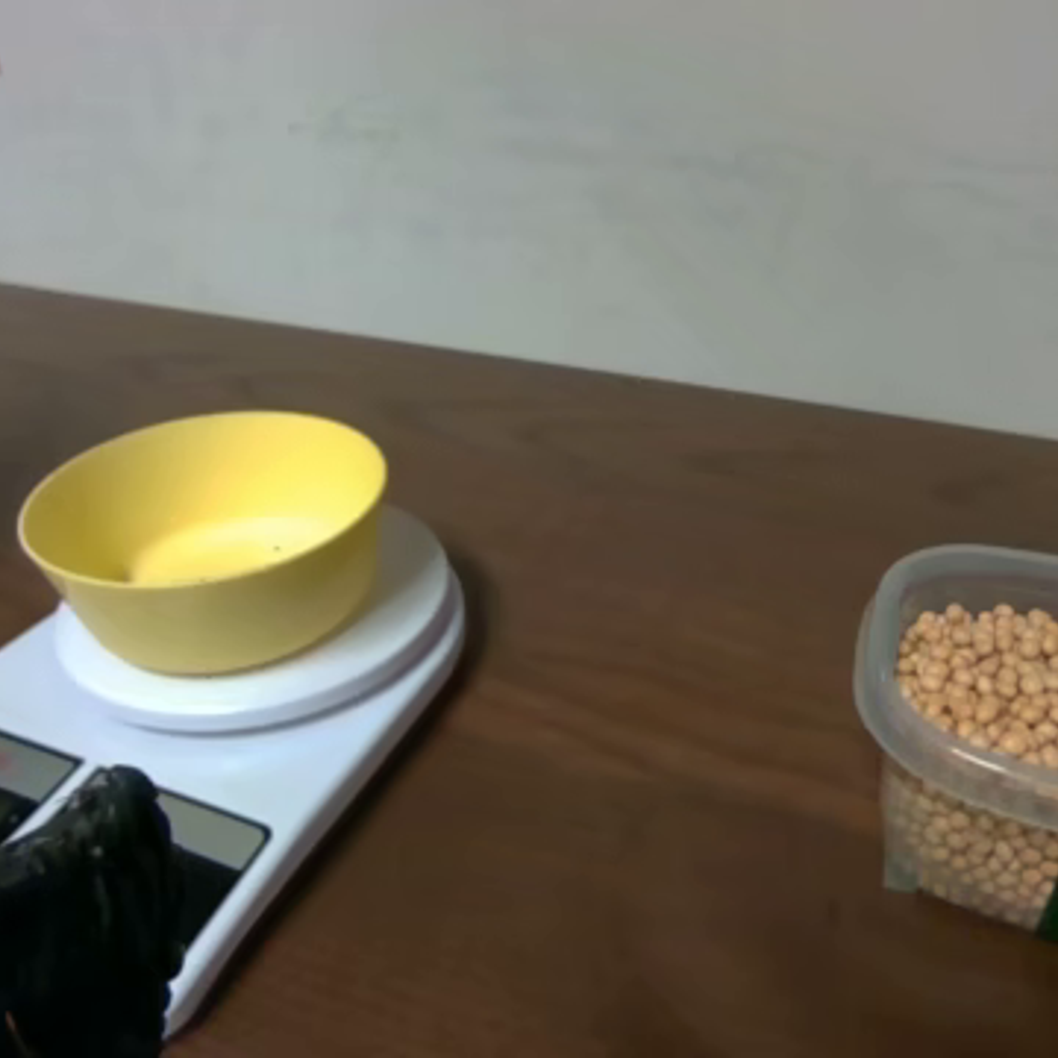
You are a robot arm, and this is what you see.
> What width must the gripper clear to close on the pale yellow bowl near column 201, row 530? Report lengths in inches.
4.4
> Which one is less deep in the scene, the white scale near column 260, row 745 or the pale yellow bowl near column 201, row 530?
white scale
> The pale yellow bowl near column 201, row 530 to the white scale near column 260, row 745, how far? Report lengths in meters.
0.103
